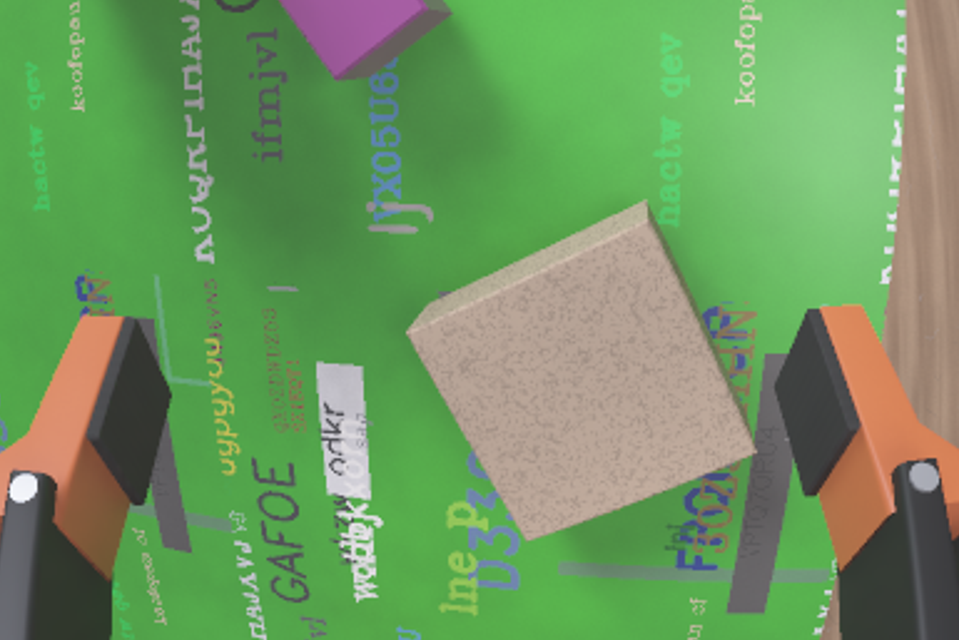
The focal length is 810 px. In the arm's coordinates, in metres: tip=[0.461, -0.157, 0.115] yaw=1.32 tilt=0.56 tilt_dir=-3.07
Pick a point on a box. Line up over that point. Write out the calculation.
Box: at (584, 374)
Going straight down, the gripper lands at: (543, 220)
Error right in the picture ≈ 0.014 m
Error up in the picture ≈ -0.036 m
Picture right, in the arm's axes = (cos(yaw), sin(yaw)) = (cos(1.32), sin(1.32)) = (0.248, 0.969)
Picture up, in the arm's axes = (-sin(yaw), cos(yaw)) = (-0.969, 0.248)
Move = error right × picture right + error up × picture up = 0.014 × (0.248, 0.969) + (-0.036) × (-0.969, 0.248) = (0.038, 0.005) m
Goal = tip + move = (0.461, -0.157) + (0.038, 0.005) = (0.499, -0.152) m
Length of the move = √(0.038² + 0.005²) = 0.038 m
Lined up already (within 0.02 m)? 0.038 ≥ 0.02, so no
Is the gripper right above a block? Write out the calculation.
Block: at (359, 1)
Going straight down, the gripper lands at: (543, 220)
Error right in the picture ≈ -0.043 m
Error up in the picture ≈ 0.062 m
Picture right, in the arm's axes = (cos(yaw), sin(yaw)) = (cos(1.32), sin(1.32)) = (0.248, 0.969)
Picture up, in the arm's axes = (-sin(yaw), cos(yaw)) = (-0.969, 0.248)
Move = error right × picture right + error up × picture up = -0.043 × (0.248, 0.969) + 0.062 × (-0.969, 0.248) = (-0.071, -0.026) m
Goal = tip + move = (0.461, -0.157) + (-0.071, -0.026) = (0.390, -0.183) m
Length of the move = √((-0.071)² + (-0.026)²) = 0.076 m
Lined up (within 0.02 m)? 0.076 ≥ 0.02, so no
